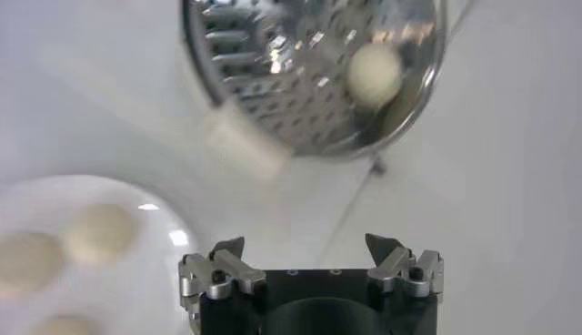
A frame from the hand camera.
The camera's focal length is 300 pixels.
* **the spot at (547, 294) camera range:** 694 millimeters
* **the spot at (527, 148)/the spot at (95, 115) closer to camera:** the spot at (95, 115)
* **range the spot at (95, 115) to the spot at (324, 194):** 385 millimeters
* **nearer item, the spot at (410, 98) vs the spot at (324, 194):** the spot at (410, 98)
